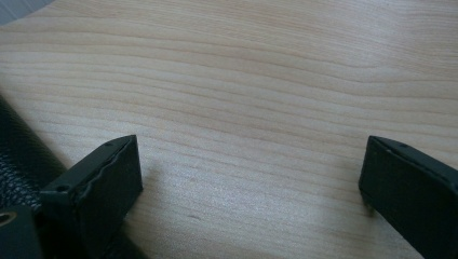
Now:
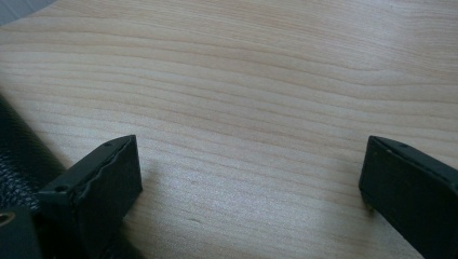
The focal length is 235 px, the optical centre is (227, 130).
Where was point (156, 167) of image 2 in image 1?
[155, 165]
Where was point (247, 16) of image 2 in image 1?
[245, 15]
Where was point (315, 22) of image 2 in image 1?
[312, 20]
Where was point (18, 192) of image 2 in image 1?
[19, 190]
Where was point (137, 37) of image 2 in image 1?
[135, 36]
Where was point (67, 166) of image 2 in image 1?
[67, 165]
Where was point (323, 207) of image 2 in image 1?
[321, 203]
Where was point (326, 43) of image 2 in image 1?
[323, 41]
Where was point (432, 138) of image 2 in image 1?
[429, 134]
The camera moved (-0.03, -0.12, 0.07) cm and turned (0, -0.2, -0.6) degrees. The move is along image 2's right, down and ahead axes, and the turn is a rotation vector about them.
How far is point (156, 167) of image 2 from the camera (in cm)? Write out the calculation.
Match in image 1: (155, 165)
Lens distortion: small
With the camera's turn undone = (155, 165) rotated by (0, 0.2, 0.6) degrees = (156, 164)
Disparity in y = 164 − 167 = -3 px, too small to triangulate
Estimated depth ≈ 9.8 cm
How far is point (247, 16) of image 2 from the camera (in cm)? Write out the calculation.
Match in image 1: (245, 15)
Lens distortion: small
With the camera's turn undone = (245, 15) rotated by (0, 0.2, 0.6) degrees = (247, 15)
Disparity in y = 15 − 16 = -1 px, too small to triangulate
Estimated depth ≈ 14.2 cm
